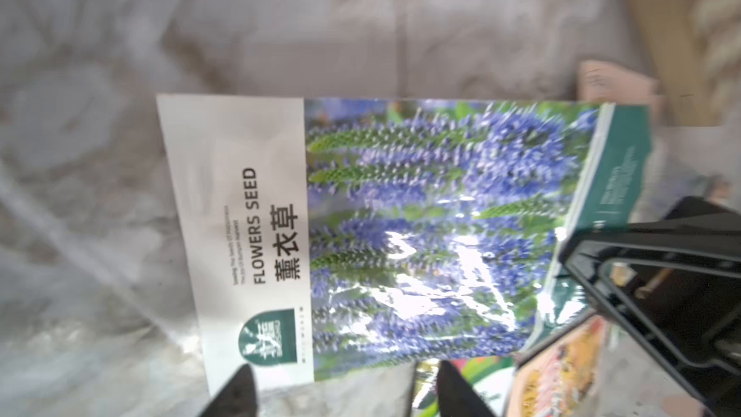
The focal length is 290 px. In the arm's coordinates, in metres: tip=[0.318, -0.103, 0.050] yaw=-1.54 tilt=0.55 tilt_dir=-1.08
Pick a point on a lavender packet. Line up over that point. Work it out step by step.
Lavender packet: pixel (409, 232)
Spot straight below the gripper: (314, 326)
Offset right in the picture: about 0.036 m
Offset up in the picture: about 0.038 m
Picture right, in the arm's axes = (cos(yaw), sin(yaw)) = (cos(-1.54), sin(-1.54)) = (0.031, -1.000)
Picture up, in the arm's axes = (-sin(yaw), cos(yaw)) = (1.000, 0.031)
Move = offset right * picture right + offset up * picture up = 0.036 * (0.031, -1.000) + 0.038 * (1.000, 0.031) = (0.039, -0.035) m
Goal = tip + move = (0.318, -0.103) + (0.039, -0.035) = (0.357, -0.138) m
Length of the move = sqrt(0.039^2 + (-0.035)^2) = 0.052 m
Lined up already (within 0.02 m)? 0.052 >= 0.02, so no
